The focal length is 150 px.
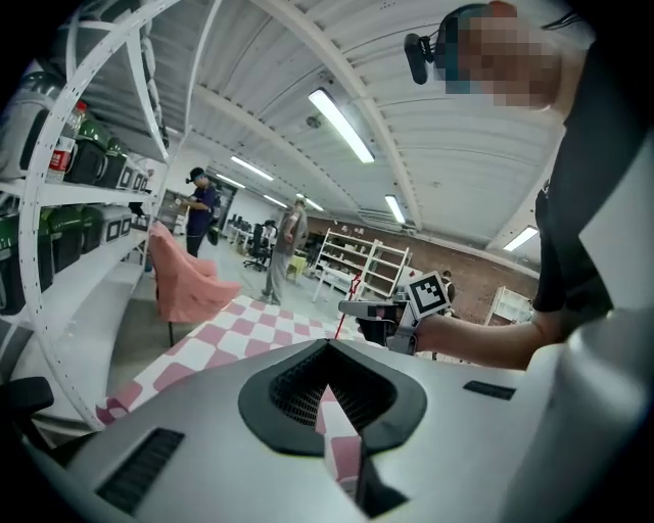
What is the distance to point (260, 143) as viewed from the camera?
9.481 ft

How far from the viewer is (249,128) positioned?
2142mm

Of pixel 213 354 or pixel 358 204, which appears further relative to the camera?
pixel 358 204

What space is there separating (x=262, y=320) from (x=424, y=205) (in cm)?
383.3

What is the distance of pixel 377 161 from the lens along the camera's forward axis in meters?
2.38

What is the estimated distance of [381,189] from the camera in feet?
10.66

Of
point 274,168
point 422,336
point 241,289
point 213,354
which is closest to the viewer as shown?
point 422,336

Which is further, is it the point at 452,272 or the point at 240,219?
the point at 240,219

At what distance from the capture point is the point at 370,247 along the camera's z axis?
4.75 meters

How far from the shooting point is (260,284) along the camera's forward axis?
304.1cm

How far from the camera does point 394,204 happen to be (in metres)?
2.94

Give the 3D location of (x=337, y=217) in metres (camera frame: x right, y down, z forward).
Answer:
(0.410, -1.623, 5.382)

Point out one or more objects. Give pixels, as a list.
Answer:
- stick (339, 326)

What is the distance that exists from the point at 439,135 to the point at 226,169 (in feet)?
20.32

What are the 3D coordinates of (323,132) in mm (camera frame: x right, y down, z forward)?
(-47, -2147, 2099)

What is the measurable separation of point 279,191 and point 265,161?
57.95 inches

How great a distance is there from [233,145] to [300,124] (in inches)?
99.93

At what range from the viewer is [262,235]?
398.8cm
